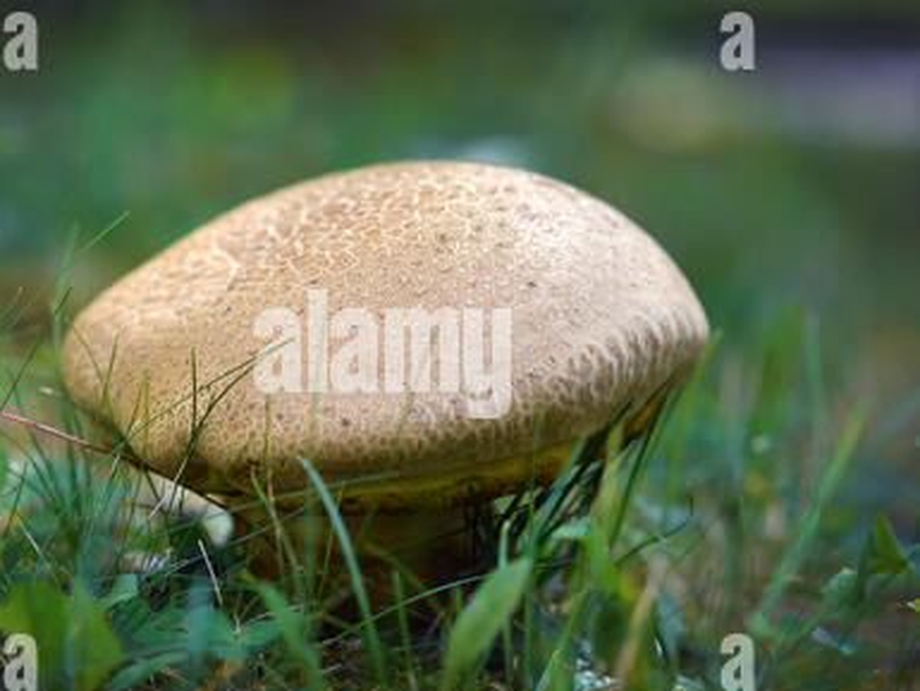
Could you tell me the width of the broad green leaf @ [60, 634]? (in m) Tell me briefly.
Answer:
0.019 metres wide.
What is the distance between the camera and the broad green leaf @ [60, 634]? (in m) Tell me briefly.
Answer:
Looks like 0.231 metres.
If you measured the mushroom @ [388, 347] with a tape, what would you get along its longest side? (in m) Tell me briefly.
Answer:
0.108 metres or so.
